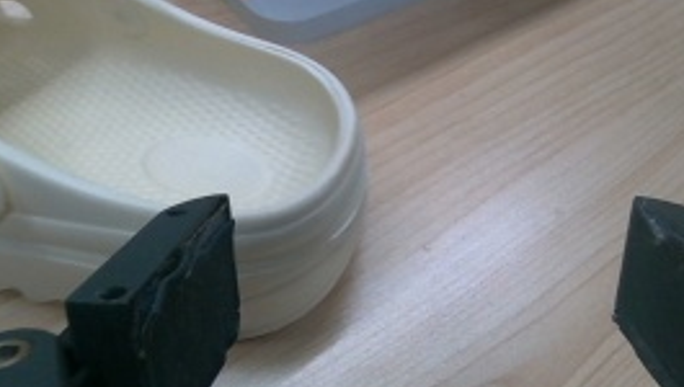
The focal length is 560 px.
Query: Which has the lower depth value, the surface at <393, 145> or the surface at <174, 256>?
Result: the surface at <174, 256>
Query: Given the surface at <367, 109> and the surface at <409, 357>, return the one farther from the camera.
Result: the surface at <367, 109>
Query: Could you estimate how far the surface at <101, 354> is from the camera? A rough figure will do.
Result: 7 centimeters
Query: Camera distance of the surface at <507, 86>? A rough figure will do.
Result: 26 centimeters
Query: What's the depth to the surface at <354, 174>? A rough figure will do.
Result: 16 centimeters
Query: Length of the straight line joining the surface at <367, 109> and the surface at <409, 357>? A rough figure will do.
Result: 11 centimeters
